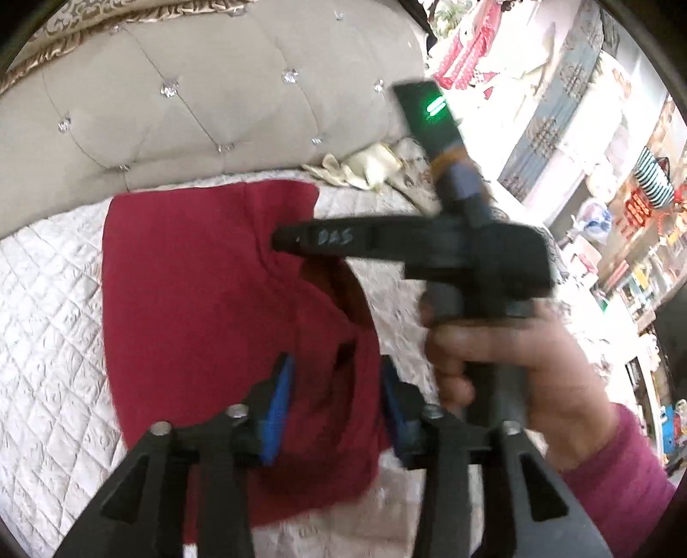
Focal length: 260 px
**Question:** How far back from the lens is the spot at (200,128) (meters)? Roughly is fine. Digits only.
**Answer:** 0.27

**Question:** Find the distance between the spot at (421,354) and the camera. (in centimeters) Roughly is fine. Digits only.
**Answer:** 25

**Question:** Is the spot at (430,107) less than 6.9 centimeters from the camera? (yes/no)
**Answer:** no

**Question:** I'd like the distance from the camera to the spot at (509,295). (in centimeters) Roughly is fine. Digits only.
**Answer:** 9

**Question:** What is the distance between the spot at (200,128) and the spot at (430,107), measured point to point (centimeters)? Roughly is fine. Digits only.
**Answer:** 31

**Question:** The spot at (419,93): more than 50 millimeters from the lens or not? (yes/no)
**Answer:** yes

